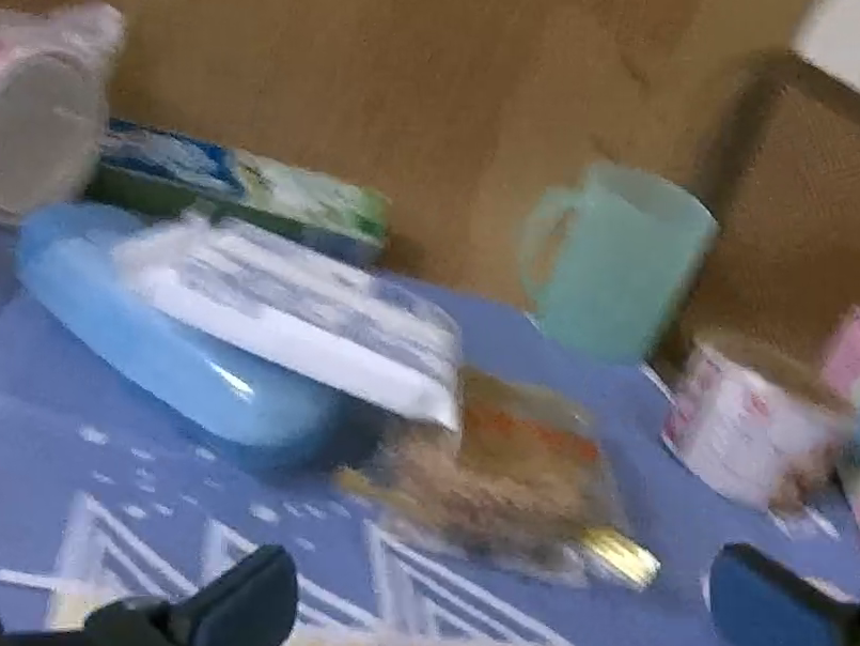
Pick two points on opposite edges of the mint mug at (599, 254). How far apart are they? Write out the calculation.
Physical span ~ 10.3 cm
Endpoints: (527, 217), (682, 297)
Span in the image = sqrt((682 - 527)**2 + (297 - 217)**2) = 174 px
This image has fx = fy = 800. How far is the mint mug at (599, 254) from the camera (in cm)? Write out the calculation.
Depth = focal length * physical span / span in the image = 800 * 10.3 / 174 = 47.4 cm
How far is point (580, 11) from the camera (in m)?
0.470
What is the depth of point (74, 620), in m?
0.148
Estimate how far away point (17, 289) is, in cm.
25.6
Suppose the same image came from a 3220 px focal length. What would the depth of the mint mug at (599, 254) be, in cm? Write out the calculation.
Depth = focal length * physical span / span in the image = 3220 * 10.3 / 174 = 190.6 cm
